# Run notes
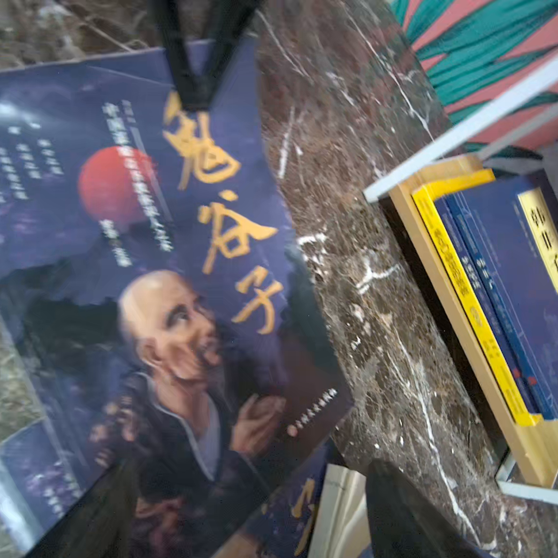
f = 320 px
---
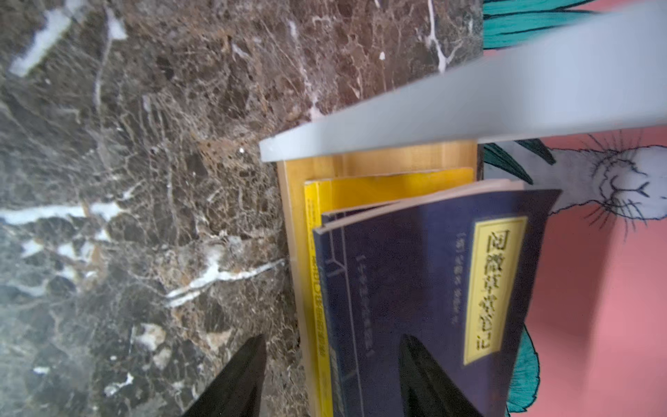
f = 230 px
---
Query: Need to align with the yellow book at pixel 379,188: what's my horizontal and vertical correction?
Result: 3.1 cm right, then 3.9 cm up
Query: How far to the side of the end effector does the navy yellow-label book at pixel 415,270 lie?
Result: 4.4 cm right
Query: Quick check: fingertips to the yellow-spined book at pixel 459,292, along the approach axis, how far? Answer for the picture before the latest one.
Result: roughly 18.8 cm
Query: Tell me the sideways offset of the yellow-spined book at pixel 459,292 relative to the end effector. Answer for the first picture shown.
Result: 18.6 cm right
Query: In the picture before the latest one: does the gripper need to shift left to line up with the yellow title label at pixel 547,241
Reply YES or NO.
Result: NO
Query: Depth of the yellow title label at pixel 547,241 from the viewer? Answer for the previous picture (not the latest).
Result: roughly 30.3 cm
